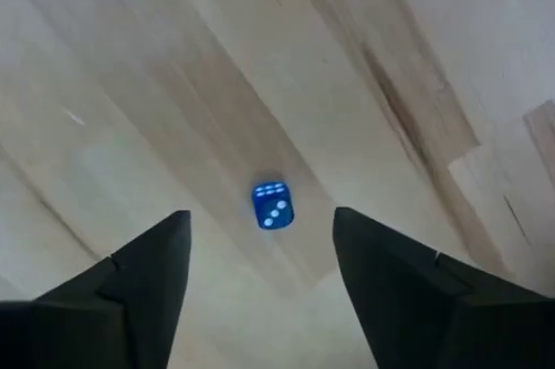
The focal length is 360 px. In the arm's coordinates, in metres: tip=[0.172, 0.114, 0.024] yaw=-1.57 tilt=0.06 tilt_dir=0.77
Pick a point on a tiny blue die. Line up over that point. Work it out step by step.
Tiny blue die: at (270, 206)
Where the gripper would land: (267, 201)
Error right in the image ≈ 0.001 m
Error up in the image ≈ -0.001 m
Image right, in the arm's axes = (cos(yaw), sin(yaw)) = (cos(-1.57), sin(-1.57)) = (0.001, -1.000)
Image up, in the arm's axes = (-sin(yaw), cos(yaw)) = (1.000, 0.001)
Move = error right * image right + error up * image up = 0.001 * (0.001, -1.000) + (-0.001) * (1.000, 0.001) = (-0.001, -0.001) m
Target = tip + move = (0.172, 0.114) + (-0.001, -0.001) = (0.171, 0.113) m
Length of the move = sqrt((-0.001)^2 + (-0.001)^2) = 0.001 m
Lined up before the move (within 0.02 m)? 0.001 < 0.02, so yes
